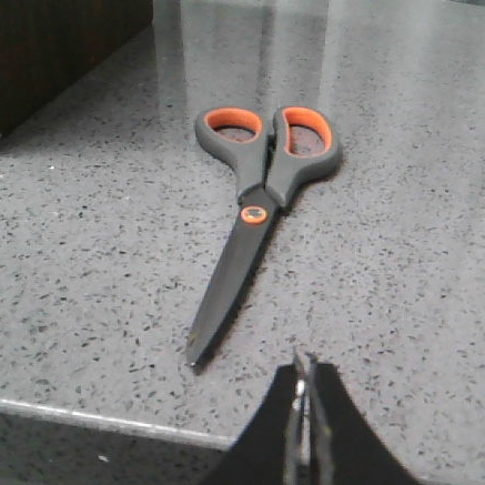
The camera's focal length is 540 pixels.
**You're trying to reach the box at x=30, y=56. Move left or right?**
Should be left.

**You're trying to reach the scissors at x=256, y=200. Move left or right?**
Should be left.

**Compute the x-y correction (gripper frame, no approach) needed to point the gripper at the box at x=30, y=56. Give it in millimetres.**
It's 133 millimetres to the left and 68 millimetres up.

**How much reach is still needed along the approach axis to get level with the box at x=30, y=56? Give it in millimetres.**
The box at x=30, y=56: 183 millimetres.

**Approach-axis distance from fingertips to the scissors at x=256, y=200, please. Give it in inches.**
4.6 inches along the approach axis.

